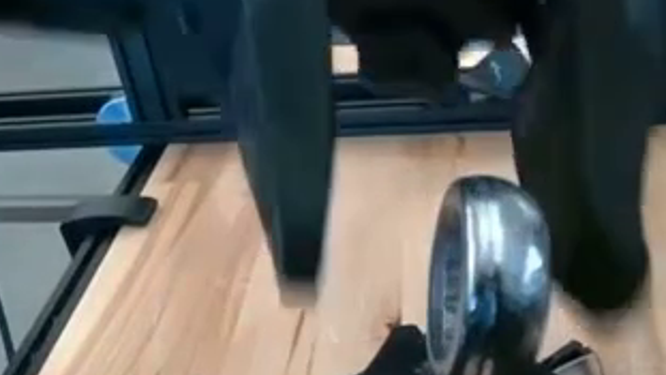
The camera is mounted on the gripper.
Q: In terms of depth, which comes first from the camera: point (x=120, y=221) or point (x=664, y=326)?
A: point (x=664, y=326)
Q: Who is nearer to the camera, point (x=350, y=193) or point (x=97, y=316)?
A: point (x=97, y=316)
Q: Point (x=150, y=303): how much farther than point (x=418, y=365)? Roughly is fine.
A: 31 cm
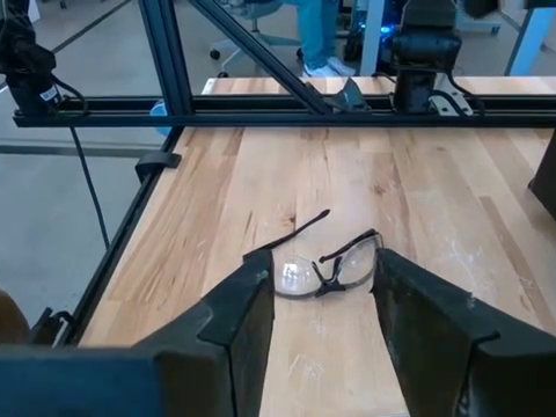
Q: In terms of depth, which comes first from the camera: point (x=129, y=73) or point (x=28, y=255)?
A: point (x=28, y=255)
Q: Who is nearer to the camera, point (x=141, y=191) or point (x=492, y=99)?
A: point (x=141, y=191)
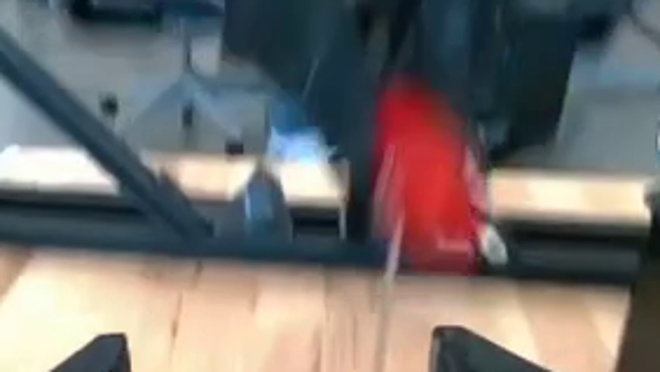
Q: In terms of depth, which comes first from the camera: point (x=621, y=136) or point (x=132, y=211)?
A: point (x=132, y=211)
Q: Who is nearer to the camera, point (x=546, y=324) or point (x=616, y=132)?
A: point (x=546, y=324)
